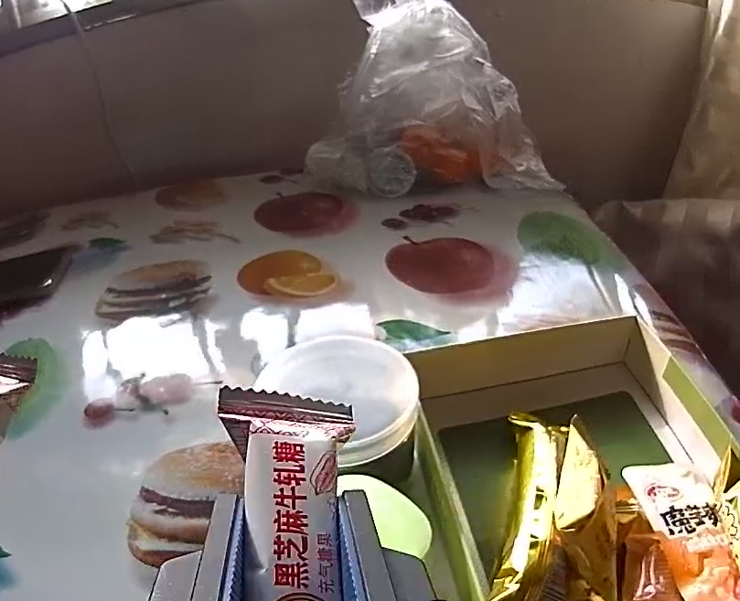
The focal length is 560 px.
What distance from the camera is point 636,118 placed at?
65.0 cm

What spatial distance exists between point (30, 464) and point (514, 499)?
263 mm

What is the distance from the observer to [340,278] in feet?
1.36

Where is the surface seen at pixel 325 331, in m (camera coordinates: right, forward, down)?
(-0.029, 0.363, 0.020)

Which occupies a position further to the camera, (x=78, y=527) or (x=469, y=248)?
(x=469, y=248)

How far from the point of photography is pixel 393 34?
1.454 feet

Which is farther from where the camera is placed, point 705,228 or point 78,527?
point 705,228

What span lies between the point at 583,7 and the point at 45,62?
627 mm

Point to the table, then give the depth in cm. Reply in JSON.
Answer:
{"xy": [68, 500], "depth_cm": 25.2}

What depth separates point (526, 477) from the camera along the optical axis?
23.2cm

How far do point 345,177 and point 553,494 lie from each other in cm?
38.5

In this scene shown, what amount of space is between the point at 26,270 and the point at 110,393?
214 mm

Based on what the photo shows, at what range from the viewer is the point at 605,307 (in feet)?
1.22

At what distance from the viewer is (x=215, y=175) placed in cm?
63.2

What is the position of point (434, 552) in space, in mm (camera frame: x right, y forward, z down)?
(31, 226, 108)

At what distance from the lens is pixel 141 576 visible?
0.22 metres

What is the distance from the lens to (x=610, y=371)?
314 millimetres

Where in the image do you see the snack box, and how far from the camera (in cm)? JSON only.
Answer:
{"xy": [644, 345], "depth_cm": 29.8}

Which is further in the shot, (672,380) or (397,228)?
(397,228)
